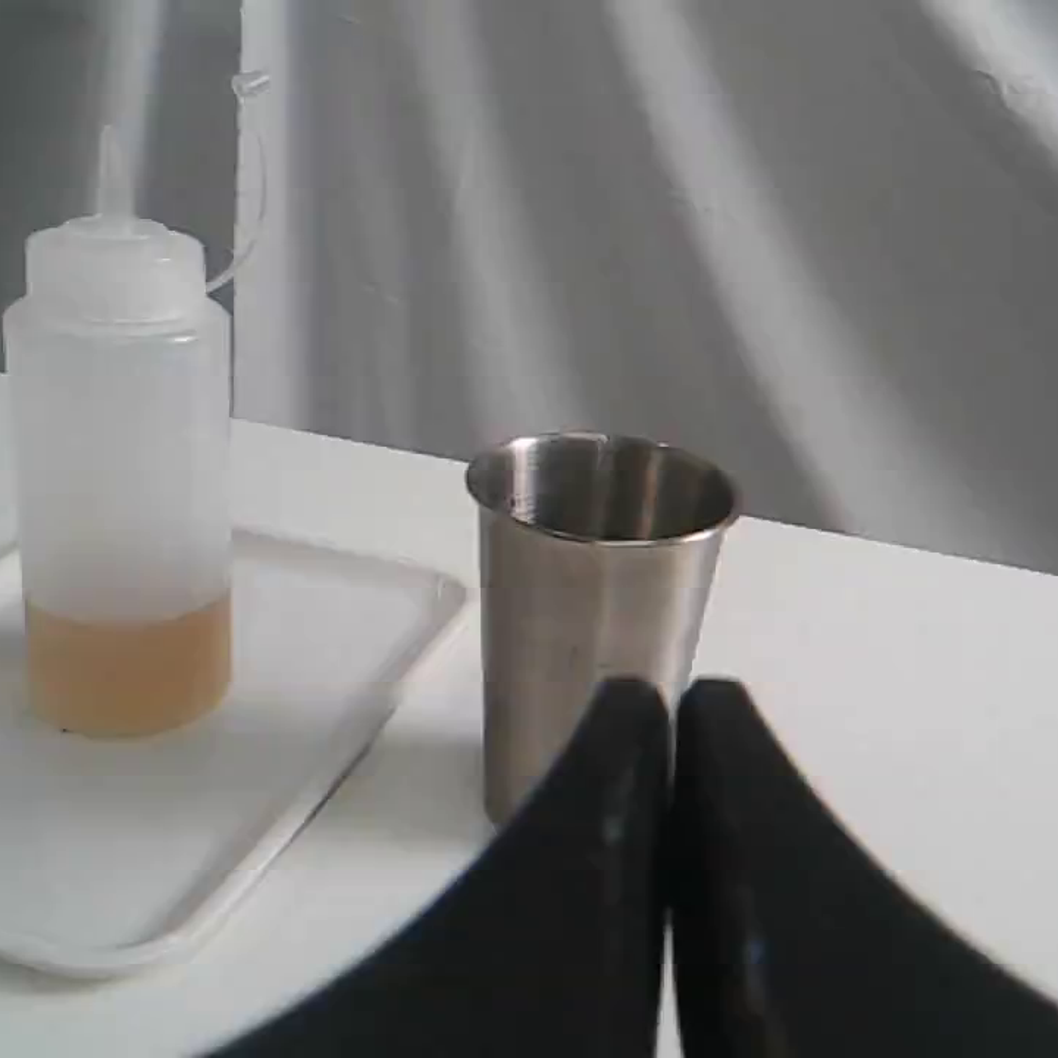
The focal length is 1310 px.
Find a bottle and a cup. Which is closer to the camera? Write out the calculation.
Bottle: pixel (118, 332), depth ≈ 42.6 cm
Cup: pixel (607, 509), depth ≈ 49.1 cm
Compare the depths: 42.6 < 49.1
Closer to the camera: bottle
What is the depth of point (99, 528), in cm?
44.7
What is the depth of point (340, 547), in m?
0.64
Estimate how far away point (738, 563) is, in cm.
70.3
